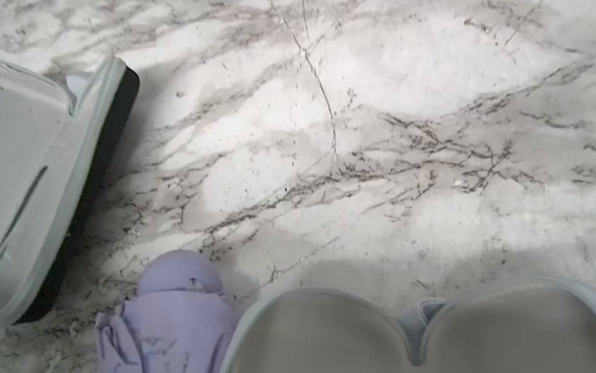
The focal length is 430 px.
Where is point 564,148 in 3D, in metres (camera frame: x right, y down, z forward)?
(0.144, -0.019, 0.222)

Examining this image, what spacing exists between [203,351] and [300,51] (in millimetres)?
217

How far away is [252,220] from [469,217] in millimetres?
126

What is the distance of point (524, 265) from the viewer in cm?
19.9

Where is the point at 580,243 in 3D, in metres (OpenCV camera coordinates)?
(0.137, 0.025, 0.195)

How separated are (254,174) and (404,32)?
14.1cm

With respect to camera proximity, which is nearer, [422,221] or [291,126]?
[422,221]

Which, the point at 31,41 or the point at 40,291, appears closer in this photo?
the point at 40,291

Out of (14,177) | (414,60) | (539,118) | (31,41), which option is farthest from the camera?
(31,41)

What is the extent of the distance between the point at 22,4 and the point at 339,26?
1.257 ft

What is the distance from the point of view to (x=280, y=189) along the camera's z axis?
267 millimetres

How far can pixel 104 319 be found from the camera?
9.66 inches

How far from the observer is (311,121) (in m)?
0.287

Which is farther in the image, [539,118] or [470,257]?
[539,118]

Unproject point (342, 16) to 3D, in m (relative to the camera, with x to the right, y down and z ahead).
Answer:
(0.035, -0.120, 0.330)

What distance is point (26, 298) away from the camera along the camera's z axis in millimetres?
232

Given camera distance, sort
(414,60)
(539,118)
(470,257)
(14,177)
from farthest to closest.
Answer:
(14,177) → (414,60) → (539,118) → (470,257)

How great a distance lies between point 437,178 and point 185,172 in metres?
0.167

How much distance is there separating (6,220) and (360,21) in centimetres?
29.0

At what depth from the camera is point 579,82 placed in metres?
0.239

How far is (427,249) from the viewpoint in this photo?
218 mm

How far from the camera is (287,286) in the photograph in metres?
0.234

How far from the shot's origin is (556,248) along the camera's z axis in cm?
19.8
